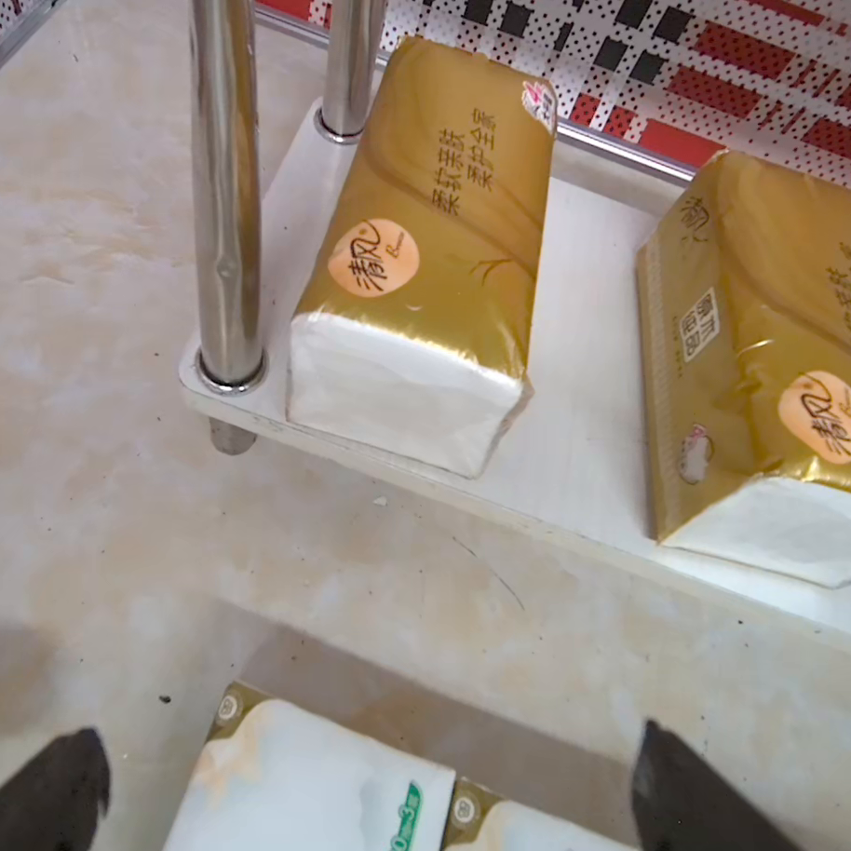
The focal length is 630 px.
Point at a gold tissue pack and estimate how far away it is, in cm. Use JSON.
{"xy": [807, 480], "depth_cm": 20.6}
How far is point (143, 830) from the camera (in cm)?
24.6
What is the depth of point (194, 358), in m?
0.269
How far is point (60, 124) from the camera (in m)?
0.404
